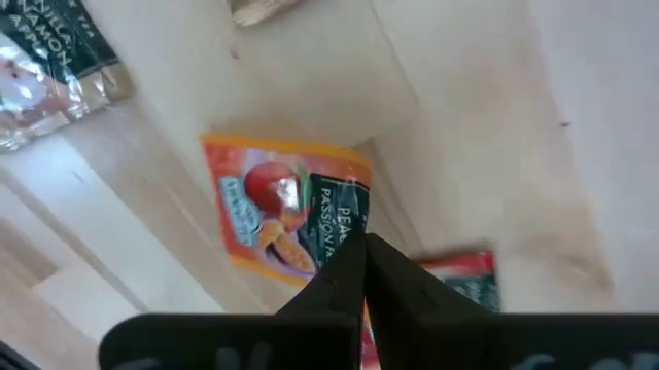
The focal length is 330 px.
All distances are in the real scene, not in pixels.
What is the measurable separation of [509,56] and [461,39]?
0.70 inches

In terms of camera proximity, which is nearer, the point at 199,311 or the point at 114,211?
the point at 114,211

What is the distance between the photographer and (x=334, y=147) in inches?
4.74

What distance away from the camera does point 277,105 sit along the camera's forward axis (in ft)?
0.419

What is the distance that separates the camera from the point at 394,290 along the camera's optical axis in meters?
0.069

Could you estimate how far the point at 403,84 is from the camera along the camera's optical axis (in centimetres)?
12.1

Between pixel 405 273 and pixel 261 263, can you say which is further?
pixel 261 263

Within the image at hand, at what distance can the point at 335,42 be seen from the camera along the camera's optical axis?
0.116 meters

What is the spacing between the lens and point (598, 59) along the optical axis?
0.114 metres

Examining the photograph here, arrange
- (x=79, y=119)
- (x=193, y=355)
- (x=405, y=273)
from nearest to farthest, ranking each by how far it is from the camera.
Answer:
(x=193, y=355), (x=405, y=273), (x=79, y=119)

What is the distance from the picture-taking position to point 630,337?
0.117 feet

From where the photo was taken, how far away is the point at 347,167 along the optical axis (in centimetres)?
11.4

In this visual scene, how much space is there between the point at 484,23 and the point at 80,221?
191mm

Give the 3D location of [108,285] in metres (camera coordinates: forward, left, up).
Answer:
(0.175, 0.118, -0.052)

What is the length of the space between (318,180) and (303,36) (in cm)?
5.0

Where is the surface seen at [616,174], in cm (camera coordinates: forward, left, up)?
(13.1, -11.3, 0.5)
